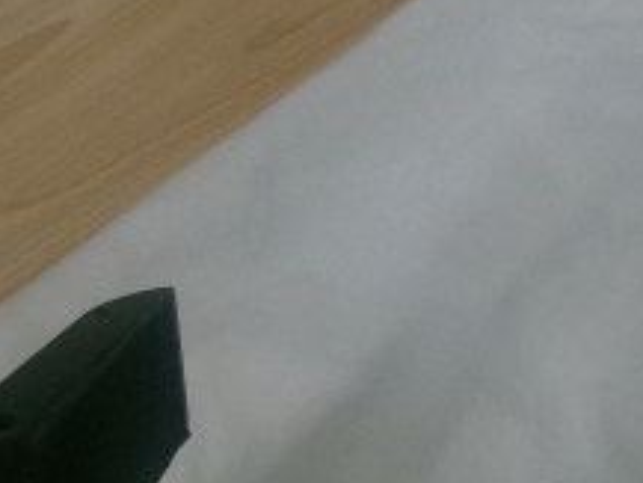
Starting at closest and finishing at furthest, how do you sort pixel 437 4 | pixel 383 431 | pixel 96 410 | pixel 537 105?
pixel 96 410 < pixel 383 431 < pixel 537 105 < pixel 437 4

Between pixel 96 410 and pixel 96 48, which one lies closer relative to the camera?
pixel 96 410

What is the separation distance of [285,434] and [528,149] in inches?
4.59

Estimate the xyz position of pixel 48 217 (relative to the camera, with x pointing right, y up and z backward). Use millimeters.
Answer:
(-79, 7, -196)

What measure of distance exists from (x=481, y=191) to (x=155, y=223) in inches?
3.85

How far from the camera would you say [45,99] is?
0.716 ft

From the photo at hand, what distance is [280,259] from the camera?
0.613ft

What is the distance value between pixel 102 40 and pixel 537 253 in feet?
0.53

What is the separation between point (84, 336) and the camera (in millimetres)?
82

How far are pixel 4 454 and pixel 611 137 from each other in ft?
0.65

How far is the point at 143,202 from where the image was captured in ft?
0.65

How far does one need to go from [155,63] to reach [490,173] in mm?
117

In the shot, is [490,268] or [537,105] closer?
[490,268]

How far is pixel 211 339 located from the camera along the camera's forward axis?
176 millimetres

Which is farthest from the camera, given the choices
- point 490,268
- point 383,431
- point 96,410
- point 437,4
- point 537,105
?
point 437,4

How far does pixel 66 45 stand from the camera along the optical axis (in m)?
0.23

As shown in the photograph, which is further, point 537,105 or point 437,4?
point 437,4

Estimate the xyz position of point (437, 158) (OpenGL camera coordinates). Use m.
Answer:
(0.037, 0.026, -0.203)

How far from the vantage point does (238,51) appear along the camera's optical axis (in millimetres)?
227

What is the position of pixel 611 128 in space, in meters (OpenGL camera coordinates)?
(0.096, 0.037, -0.207)

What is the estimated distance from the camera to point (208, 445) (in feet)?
0.53

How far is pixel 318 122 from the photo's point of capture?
21.1 cm

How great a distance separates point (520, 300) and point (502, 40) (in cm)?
10.1
